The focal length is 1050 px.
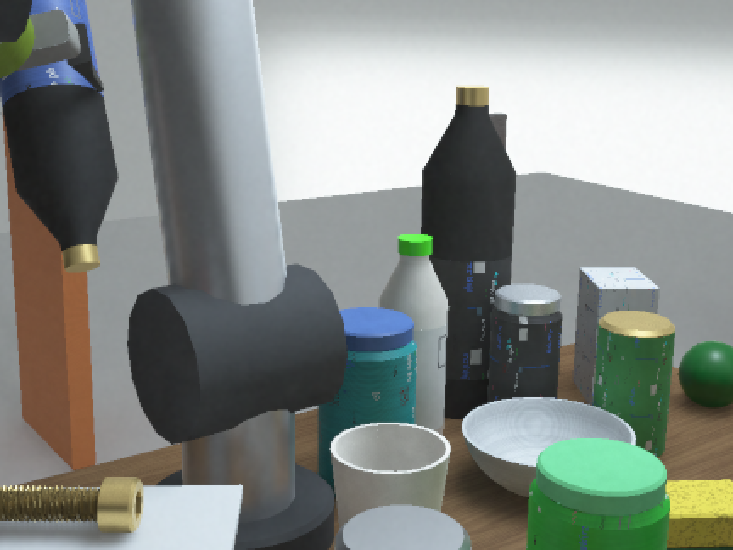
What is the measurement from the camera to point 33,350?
2.80 meters

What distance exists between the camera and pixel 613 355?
35.12 inches

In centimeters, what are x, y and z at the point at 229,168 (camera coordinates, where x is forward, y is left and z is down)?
(69.9, 9.0, -7.0)

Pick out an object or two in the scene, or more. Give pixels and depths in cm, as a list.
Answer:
- bolt (46, 505): 60.9 cm
- can (635, 374): 88.6 cm
- bottle (61, 124): 92.6 cm

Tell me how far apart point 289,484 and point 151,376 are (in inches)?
4.93

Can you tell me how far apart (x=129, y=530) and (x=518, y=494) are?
0.36 meters

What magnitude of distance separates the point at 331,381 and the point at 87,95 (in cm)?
38.4

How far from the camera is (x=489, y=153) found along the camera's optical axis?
0.95 meters

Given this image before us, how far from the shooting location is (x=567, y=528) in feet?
1.90

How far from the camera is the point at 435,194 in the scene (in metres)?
0.96

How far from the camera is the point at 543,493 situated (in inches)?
23.36

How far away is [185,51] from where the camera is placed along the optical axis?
27.15 inches

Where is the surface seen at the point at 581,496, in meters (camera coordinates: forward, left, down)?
(0.572, -0.117, 0.121)

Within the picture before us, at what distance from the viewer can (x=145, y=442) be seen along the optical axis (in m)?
2.83
